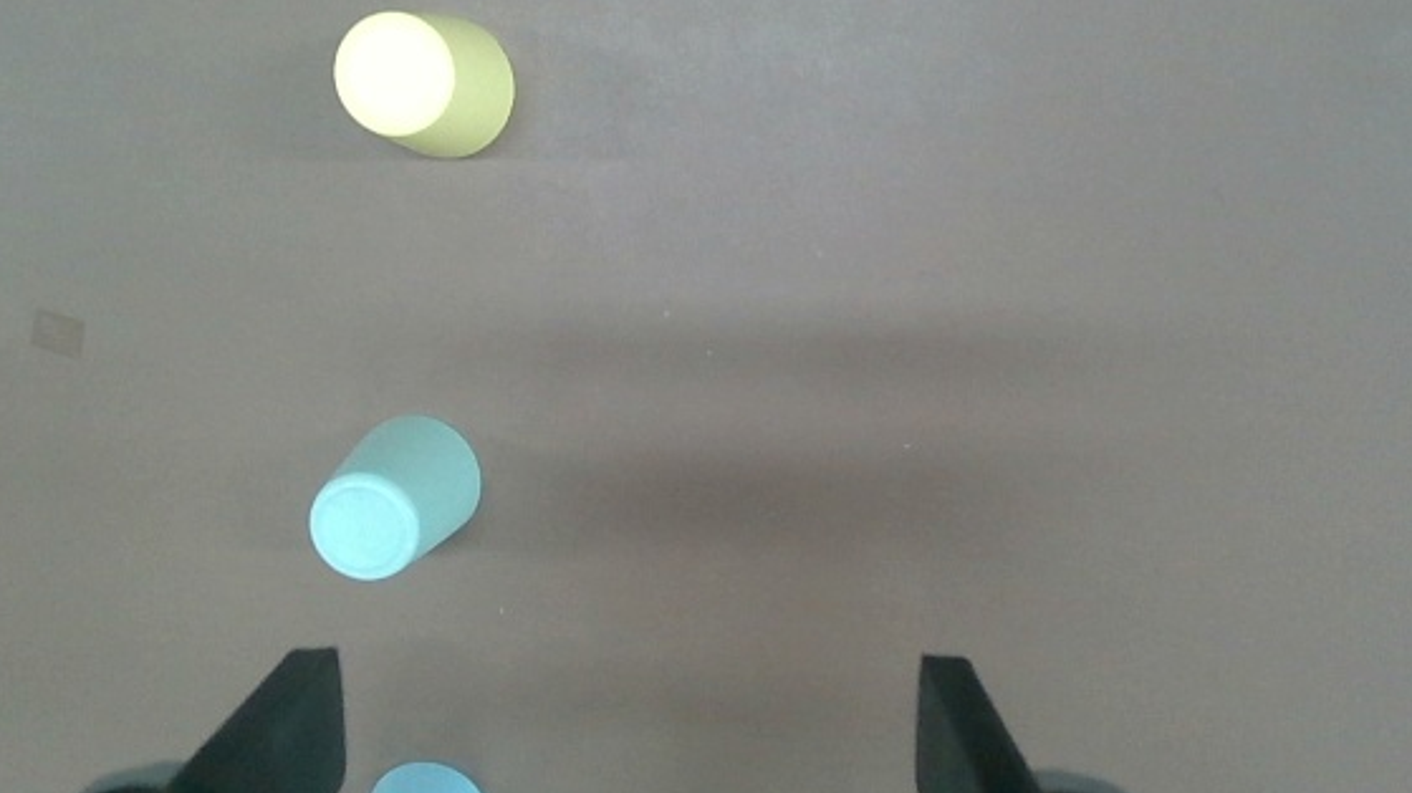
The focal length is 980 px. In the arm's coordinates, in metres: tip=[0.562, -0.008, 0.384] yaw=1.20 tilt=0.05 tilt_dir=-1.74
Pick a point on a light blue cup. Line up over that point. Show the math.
Light blue cup: at (405, 493)
Where the gripper would land: (713, 341)
Error right in the image ~ -0.152 m
Error up in the image ~ -0.064 m
Image right, in the arm's axes = (cos(yaw), sin(yaw)) = (cos(1.20), sin(1.20)) = (0.362, 0.932)
Image up, in the arm's axes = (-sin(yaw), cos(yaw)) = (-0.932, 0.362)
Move = error right * image right + error up * image up = -0.152 * (0.362, 0.932) + (-0.064) * (-0.932, 0.362) = (0.005, -0.165) m
Goal = tip + move = (0.562, -0.008) + (0.005, -0.165) = (0.567, -0.173) m
Length of the move = sqrt(0.005**2 + (-0.165)**2) = 0.165 m
Lined up before the move (within 0.02 m)? 0.165 >= 0.02, so no
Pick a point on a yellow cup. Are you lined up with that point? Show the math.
Yellow cup: at (428, 79)
Where the gripper would land: (713, 341)
Error right in the image ~ -0.127 m
Error up in the image ~ 0.136 m
Image right, in the arm's axes = (cos(yaw), sin(yaw)) = (cos(1.20), sin(1.20)) = (0.362, 0.932)
Image up, in the arm's axes = (-sin(yaw), cos(yaw)) = (-0.932, 0.362)
Move = error right * image right + error up * image up = -0.127 * (0.362, 0.932) + 0.136 * (-0.932, 0.362) = (-0.173, -0.069) m
Goal = tip + move = (0.562, -0.008) + (-0.173, -0.069) = (0.389, -0.077) m
Length of the move = sqrt((-0.173)**2 + (-0.069)**2) = 0.186 m
Lined up (within 0.02 m)? 0.186 >= 0.02, so no
